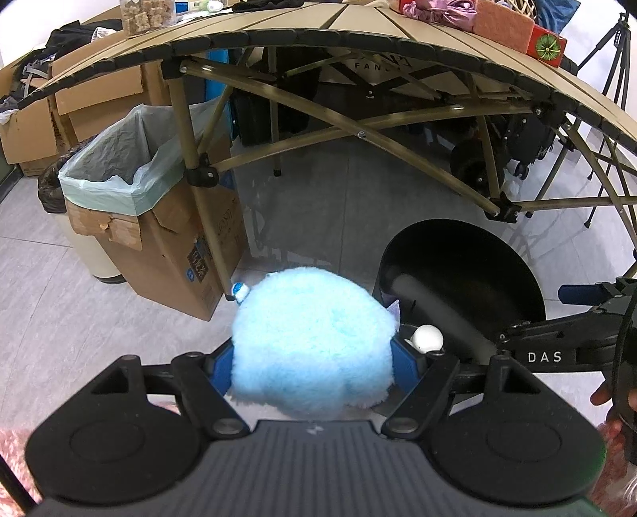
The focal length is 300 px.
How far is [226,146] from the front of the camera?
45.3 centimetres

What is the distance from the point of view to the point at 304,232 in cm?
71.3

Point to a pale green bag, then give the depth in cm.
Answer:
[120, 159], 43.2 cm

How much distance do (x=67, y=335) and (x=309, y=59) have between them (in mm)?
890

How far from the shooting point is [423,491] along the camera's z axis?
0.039 meters

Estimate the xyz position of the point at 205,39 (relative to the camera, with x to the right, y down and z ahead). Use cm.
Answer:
(-7.7, -15.6, 14.9)

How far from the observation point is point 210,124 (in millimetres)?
375

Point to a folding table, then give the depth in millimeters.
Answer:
[358,44], 146 millimeters

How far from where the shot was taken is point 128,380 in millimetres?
75

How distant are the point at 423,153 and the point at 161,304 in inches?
36.86

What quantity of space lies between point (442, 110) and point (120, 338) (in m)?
0.684

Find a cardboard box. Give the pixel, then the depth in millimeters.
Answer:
(171, 247), 389 millimeters

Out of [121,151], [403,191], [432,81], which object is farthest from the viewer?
[403,191]

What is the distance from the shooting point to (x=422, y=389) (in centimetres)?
7.6

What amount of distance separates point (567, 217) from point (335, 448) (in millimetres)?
1234

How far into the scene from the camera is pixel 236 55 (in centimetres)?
68.1

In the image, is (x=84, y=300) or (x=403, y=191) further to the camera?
(x=403, y=191)

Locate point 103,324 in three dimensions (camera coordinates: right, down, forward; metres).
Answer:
(-0.481, 0.131, 0.537)

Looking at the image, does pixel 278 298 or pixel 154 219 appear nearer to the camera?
pixel 278 298

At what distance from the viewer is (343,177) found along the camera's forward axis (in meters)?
0.848
